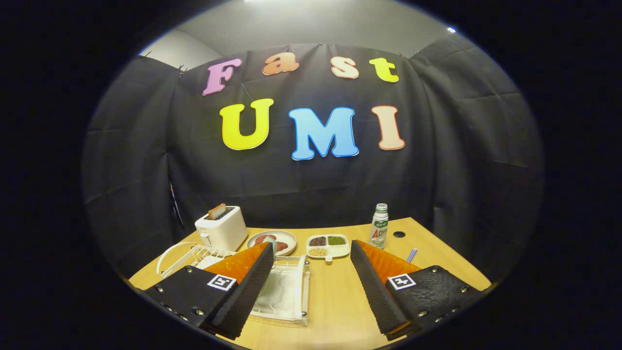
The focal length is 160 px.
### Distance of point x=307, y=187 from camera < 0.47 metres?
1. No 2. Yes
1. No

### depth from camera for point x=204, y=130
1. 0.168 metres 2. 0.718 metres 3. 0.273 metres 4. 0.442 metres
2. 0.718 metres

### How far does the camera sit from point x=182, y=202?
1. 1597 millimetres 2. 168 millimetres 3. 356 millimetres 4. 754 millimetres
4. 754 millimetres

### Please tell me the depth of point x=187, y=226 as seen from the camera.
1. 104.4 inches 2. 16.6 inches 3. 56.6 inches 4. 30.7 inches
4. 30.7 inches

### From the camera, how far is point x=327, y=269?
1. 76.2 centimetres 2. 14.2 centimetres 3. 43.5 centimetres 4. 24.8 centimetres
3. 43.5 centimetres

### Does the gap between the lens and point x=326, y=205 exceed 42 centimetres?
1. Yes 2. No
1. Yes

